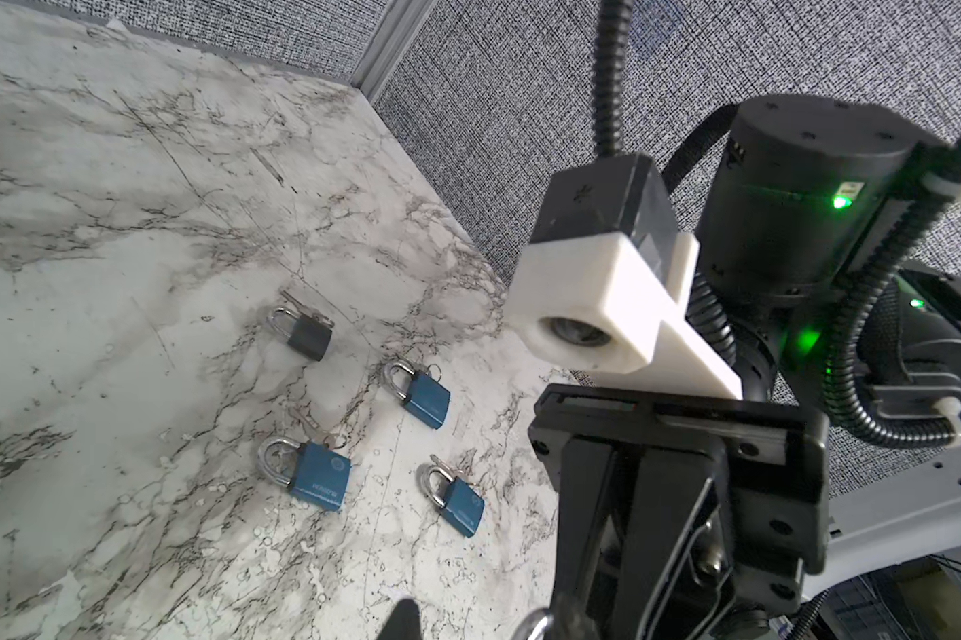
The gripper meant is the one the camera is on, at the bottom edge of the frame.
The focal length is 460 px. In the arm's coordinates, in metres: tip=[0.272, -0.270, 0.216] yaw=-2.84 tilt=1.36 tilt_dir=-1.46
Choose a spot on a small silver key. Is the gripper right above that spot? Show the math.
Small silver key: pixel (297, 313)
Where the gripper would land: below the picture
Gap right in the picture: about -0.027 m
Gap up in the picture: about 0.277 m
Picture right, in the arm's axes = (cos(yaw), sin(yaw)) = (cos(-2.84), sin(-2.84)) = (-0.955, -0.297)
Picture up, in the arm's axes = (-sin(yaw), cos(yaw)) = (0.297, -0.955)
Move = gap right * picture right + gap up * picture up = -0.027 * (-0.955, -0.297) + 0.277 * (0.297, -0.955) = (0.108, -0.257) m
New position = tip + move = (0.272, -0.270) + (0.108, -0.257) = (0.380, -0.527) m
Distance to move = sqrt(0.108^2 + (-0.257)^2) = 0.279 m
Lined up (within 0.02 m)? 0.279 >= 0.02, so no
